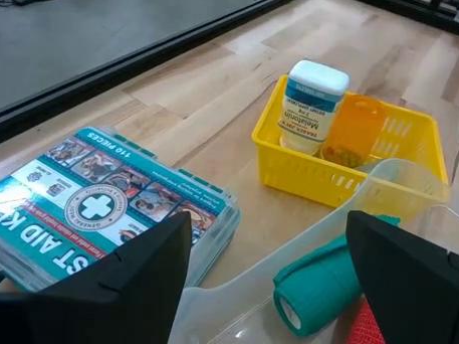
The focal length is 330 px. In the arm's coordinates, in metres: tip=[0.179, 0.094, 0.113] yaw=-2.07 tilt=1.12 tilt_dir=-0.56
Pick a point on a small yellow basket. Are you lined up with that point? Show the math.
Small yellow basket: pixel (313, 178)
Where the gripper would land if lowered vertically: (236, 339)
Gap right in the picture: about 0.058 m
Gap up in the picture: about 0.111 m
Picture right, in the arm's axes = (cos(yaw), sin(yaw)) = (cos(-2.07), sin(-2.07)) = (-0.479, -0.878)
Picture up, in the arm's axes = (-sin(yaw), cos(yaw)) = (0.878, -0.479)
Move = gap right * picture right + gap up * picture up = 0.058 * (-0.479, -0.878) + 0.111 * (0.878, -0.479) = (0.070, -0.104) m
Goal = tip + move = (0.179, 0.094) + (0.070, -0.104) = (0.249, -0.010) m
Length of the move = sqrt(0.070^2 + (-0.104)^2) = 0.125 m
Lined up (within 0.02 m)? 0.125 >= 0.02, so no
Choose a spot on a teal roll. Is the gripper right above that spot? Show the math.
Teal roll: pixel (317, 289)
Where the gripper would land if lowered vertically: (236, 339)
Gap right in the picture: about 0.047 m
Gap up in the picture: about 0.021 m
Picture right, in the arm's axes = (cos(yaw), sin(yaw)) = (cos(-2.07), sin(-2.07)) = (-0.479, -0.878)
Picture up, in the arm's axes = (-sin(yaw), cos(yaw)) = (0.878, -0.479)
Move = gap right * picture right + gap up * picture up = 0.047 * (-0.479, -0.878) + 0.021 * (0.878, -0.479) = (-0.004, -0.051) m
Goal = tip + move = (0.179, 0.094) + (-0.004, -0.051) = (0.175, 0.043) m
Length of the move = sqrt((-0.004)^2 + (-0.051)^2) = 0.051 m
Lined up (within 0.02 m)? 0.051 >= 0.02, so no
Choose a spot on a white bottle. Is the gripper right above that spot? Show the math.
White bottle: pixel (317, 82)
Where the gripper would land if lowered vertically: (236, 339)
Gap right in the picture: about 0.057 m
Gap up in the picture: about 0.168 m
Picture right, in the arm's axes = (cos(yaw), sin(yaw)) = (cos(-2.07), sin(-2.07)) = (-0.479, -0.878)
Picture up, in the arm's axes = (-sin(yaw), cos(yaw)) = (0.878, -0.479)
Move = gap right * picture right + gap up * picture up = 0.057 * (-0.479, -0.878) + 0.168 * (0.878, -0.479) = (0.120, -0.131) m
Goal = tip + move = (0.179, 0.094) + (0.120, -0.131) = (0.299, -0.037) m
Length of the move = sqrt(0.120^2 + (-0.131)^2) = 0.178 m
Lined up (within 0.02 m)? 0.178 >= 0.02, so no
